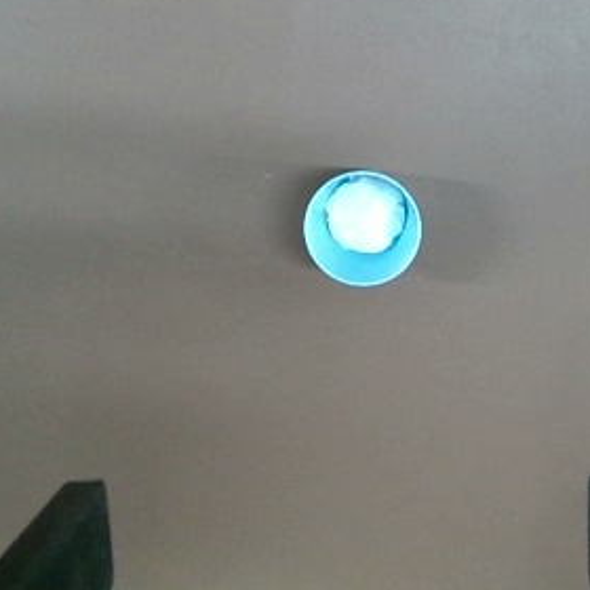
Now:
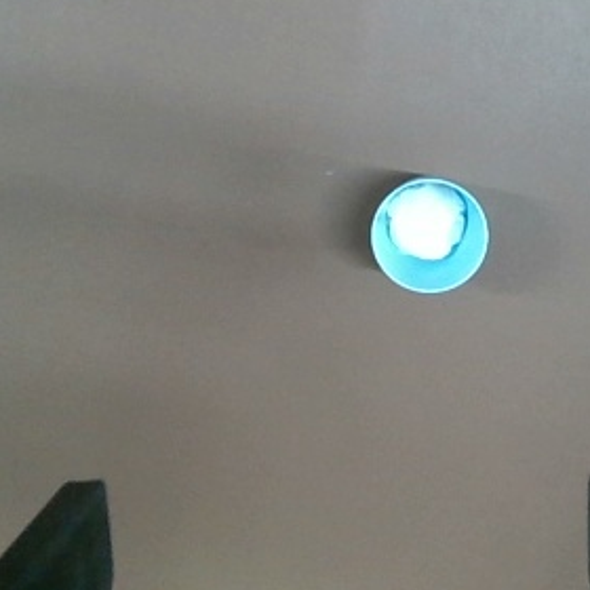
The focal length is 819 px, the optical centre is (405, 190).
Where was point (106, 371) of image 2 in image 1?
[67, 391]
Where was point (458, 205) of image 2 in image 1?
[395, 196]
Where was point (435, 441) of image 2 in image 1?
[400, 434]
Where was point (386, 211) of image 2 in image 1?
[323, 209]
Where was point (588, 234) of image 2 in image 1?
[533, 215]
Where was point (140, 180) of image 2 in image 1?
[81, 198]
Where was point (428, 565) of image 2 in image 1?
[406, 560]
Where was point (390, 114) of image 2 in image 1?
[322, 111]
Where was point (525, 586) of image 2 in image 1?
[506, 573]
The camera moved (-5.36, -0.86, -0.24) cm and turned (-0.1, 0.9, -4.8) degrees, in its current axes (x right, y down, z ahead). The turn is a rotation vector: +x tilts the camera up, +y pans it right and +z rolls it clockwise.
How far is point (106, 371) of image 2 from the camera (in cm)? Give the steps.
In image 1: (67, 391)
Lens distortion: small
Corrected for the turn = (67, 391) rotated by (0.1, -0.9, 4.8) degrees = (36, 361)
Parallax in x = 36 - 106 = -70 px
Pixels from centre = 36 - 405 = -369 px
Depth = (focal length × move right - pixels from centre × move ahead) / parallax = (819 × (-5.36) - (-369) × (-0.24)) / (-70) = (-4389.84 - 88.56) / (-70) = -4478.4 / (-70) = 64.0 cm
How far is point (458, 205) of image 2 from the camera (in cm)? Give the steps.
In image 1: (395, 196)
Lens distortion: small
Corrected for the turn = (395, 196) rotated by (0.1, -0.9, 4.8) degrees = (382, 193)
Parallax in x = 382 - 458 = -76 px
Pixels from centre = 382 - 405 = -23 px
Depth = (focal length × move right - pixels from centre × move ahead) / parallax = (819 × (-5.36) - (-23) × (-0.24)) / (-76) = (-4389.84 - 5.52) / (-76) = -4395.36 / (-76) = 57.8 cm
